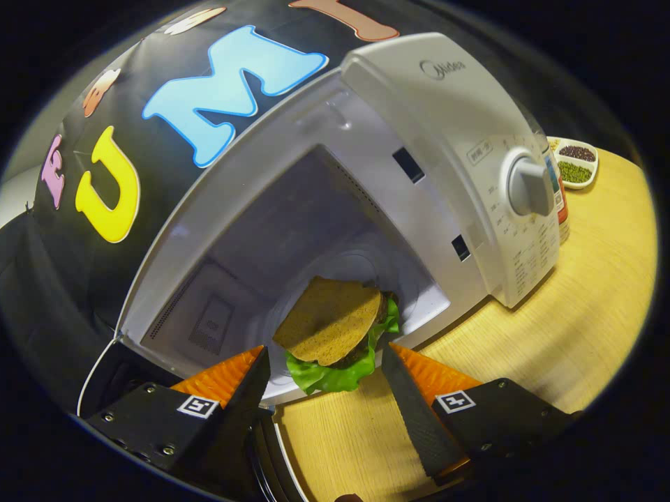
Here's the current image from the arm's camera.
Checking: how far is the open microwave at (444, 139) from my camera right now?
Around 8.4 cm.

What's farther from the viewpoint: the spot at pixel (389, 224) or the sandwich at (336, 331)?
The sandwich at (336, 331).

Tell me how far into the scene the spot at pixel (192, 392) sits, measured from the camera.
Around 7.0 cm.

Who's farther from the camera here, the spot at pixel (267, 127) or the spot at pixel (470, 318)?
The spot at pixel (470, 318).

How much distance separates the camera from the spot at pixel (477, 216)?
Around 11.0 cm.

Please tell me the depth of the spot at pixel (313, 355) as seen from the camera.
Around 15.9 cm.

I want to know how far the spot at pixel (412, 363) is from the camera.
Around 10.7 cm.

